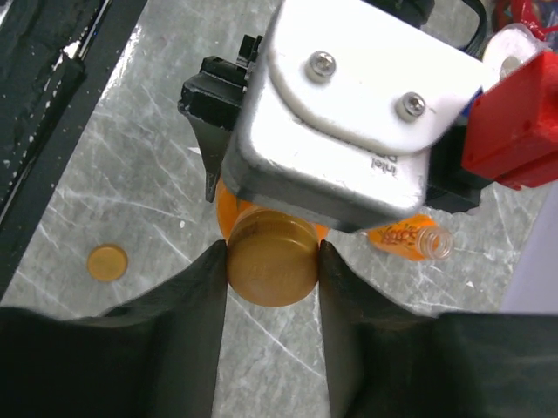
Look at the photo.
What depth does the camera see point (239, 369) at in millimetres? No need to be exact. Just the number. 453
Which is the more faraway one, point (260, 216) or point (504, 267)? point (504, 267)
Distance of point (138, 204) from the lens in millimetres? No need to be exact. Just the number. 385
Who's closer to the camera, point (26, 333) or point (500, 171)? point (26, 333)
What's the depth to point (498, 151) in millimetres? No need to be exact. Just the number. 63
